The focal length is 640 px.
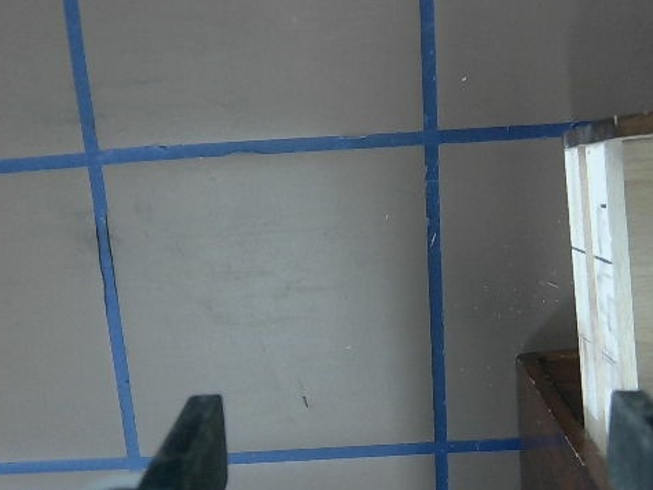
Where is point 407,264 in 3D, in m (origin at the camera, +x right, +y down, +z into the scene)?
(0.059, 0.015, 0.465)

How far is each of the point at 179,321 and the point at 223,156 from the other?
127 millimetres

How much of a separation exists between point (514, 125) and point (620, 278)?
182mm

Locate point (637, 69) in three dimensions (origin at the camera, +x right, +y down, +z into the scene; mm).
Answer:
(213, -121, 427)

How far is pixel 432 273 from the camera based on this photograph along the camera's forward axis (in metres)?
0.47

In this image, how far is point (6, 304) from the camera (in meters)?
0.49

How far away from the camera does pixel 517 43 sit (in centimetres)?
43.0

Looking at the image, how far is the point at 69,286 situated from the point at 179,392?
0.370 ft

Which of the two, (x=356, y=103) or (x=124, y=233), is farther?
(x=124, y=233)

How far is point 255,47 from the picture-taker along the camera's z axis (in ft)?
1.46

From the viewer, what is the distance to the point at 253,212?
0.47 m

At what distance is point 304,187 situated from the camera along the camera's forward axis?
46.0 cm

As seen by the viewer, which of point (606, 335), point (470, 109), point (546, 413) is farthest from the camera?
point (470, 109)

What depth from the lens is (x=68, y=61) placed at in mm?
454

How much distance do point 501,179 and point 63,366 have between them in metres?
0.35

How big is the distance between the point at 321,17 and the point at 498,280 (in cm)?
22.3

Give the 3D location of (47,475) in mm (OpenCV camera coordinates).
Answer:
(-218, 180, 518)

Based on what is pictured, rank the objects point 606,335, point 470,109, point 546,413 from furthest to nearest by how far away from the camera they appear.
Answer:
point 470,109, point 546,413, point 606,335

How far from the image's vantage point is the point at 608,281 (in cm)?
29.5

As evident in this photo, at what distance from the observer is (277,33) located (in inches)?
17.34

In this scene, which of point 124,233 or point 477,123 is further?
point 124,233

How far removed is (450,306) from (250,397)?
166 millimetres
